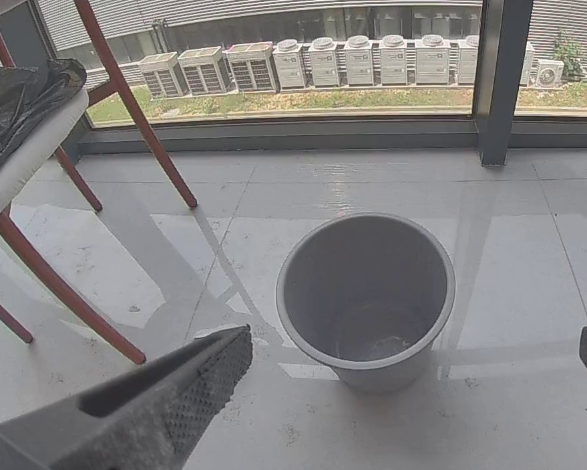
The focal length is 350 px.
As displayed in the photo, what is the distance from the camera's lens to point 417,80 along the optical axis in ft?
2.708

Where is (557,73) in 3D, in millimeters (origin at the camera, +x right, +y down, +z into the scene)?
(681, -419, 672)

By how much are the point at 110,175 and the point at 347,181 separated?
80.1cm

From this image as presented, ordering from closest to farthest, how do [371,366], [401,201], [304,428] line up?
[371,366] → [304,428] → [401,201]

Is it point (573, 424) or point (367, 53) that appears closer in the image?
point (573, 424)

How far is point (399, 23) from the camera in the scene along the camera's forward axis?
72.4cm

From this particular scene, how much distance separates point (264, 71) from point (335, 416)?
0.847m

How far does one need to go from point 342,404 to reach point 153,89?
1.043 metres

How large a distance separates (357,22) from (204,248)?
0.657m

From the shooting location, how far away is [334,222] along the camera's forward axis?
0.499m

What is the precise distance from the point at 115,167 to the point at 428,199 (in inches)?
39.87

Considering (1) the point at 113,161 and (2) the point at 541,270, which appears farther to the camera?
(1) the point at 113,161

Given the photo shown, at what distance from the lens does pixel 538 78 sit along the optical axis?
0.701m

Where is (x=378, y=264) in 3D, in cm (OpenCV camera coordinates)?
(12.9, 4.8, 54.2)

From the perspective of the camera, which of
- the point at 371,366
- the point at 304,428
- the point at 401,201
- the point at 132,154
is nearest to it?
the point at 371,366

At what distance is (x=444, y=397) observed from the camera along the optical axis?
0.518 meters

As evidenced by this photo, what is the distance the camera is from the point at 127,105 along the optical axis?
2.298ft

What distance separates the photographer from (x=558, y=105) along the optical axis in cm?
73.6

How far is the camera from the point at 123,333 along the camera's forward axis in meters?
0.762

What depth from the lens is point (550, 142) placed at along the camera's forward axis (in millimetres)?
747

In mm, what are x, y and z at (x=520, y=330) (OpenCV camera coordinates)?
(385, 189, 531)

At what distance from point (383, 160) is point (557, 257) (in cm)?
50.3

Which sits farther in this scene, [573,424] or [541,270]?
[541,270]
